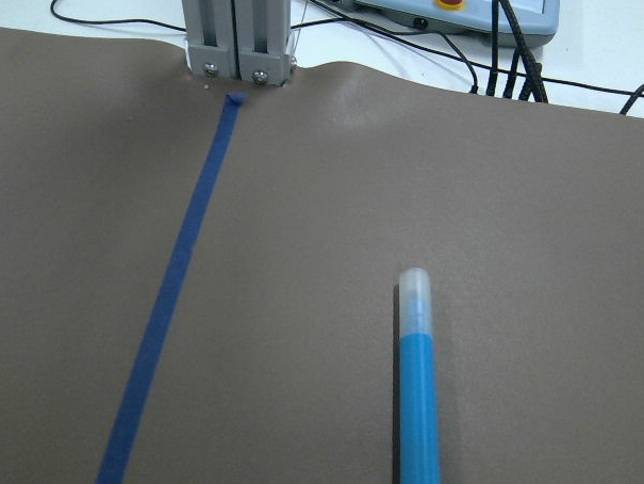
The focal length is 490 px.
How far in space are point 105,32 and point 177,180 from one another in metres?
0.36

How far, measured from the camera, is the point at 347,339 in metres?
0.23

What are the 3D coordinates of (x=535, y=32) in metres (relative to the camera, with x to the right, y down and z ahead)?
(0.241, -0.235, 0.549)

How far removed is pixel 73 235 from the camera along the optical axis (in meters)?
0.26

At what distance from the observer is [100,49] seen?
1.135ft

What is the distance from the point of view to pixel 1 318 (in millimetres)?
229

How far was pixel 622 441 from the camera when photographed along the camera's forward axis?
0.710 feet

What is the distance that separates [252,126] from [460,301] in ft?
0.55

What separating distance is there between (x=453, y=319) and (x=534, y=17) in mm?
461

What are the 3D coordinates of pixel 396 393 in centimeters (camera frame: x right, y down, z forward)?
(3.4, 6.9, 22.2)

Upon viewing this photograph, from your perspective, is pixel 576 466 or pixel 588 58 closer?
pixel 576 466

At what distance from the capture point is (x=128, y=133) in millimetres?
303

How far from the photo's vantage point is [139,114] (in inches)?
12.35

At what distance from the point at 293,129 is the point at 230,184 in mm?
59

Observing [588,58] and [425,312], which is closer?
[425,312]

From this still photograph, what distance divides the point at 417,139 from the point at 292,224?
108mm

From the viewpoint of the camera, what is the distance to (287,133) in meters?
0.31

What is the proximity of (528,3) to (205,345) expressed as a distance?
0.57 metres

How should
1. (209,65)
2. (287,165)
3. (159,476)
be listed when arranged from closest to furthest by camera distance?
(159,476)
(287,165)
(209,65)

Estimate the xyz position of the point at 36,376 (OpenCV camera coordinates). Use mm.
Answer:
(-124, 59, 214)

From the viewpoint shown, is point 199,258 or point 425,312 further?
point 199,258

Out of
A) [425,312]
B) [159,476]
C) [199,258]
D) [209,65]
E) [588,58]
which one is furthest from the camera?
[588,58]

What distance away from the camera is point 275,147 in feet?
1.00
